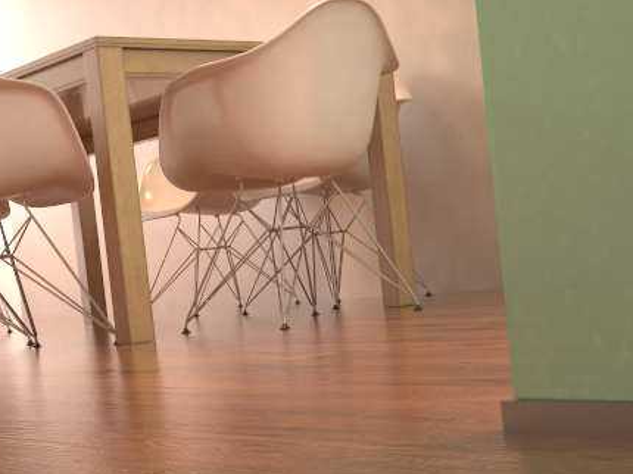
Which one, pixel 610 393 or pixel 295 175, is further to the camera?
pixel 295 175

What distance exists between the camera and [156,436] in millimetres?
1393

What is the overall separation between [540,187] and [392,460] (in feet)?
0.87

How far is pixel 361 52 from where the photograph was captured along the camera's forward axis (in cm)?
361

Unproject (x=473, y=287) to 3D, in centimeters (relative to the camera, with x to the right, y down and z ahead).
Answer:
(59, 19, 487)

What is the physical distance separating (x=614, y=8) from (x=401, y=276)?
107 inches

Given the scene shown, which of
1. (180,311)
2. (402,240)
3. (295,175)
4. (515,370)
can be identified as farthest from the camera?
(180,311)

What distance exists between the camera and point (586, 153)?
1069 mm

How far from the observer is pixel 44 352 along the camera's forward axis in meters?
3.53

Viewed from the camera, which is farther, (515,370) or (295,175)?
(295,175)

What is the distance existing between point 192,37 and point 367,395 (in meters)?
4.84

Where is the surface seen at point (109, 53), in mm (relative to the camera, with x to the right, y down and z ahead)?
(-539, -477, 3488)

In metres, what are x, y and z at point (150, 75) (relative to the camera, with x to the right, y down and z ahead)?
(-0.44, -0.43, 3.58)

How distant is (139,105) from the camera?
4706 millimetres

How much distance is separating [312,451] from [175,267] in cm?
540

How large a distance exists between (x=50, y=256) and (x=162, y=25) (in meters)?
1.79

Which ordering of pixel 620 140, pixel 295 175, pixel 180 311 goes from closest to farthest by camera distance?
pixel 620 140 < pixel 295 175 < pixel 180 311

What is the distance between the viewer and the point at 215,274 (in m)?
6.24

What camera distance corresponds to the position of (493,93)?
1148 mm

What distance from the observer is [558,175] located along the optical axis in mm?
1094

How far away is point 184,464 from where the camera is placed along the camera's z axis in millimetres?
1163

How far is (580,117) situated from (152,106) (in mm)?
3815

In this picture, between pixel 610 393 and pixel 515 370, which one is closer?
pixel 610 393
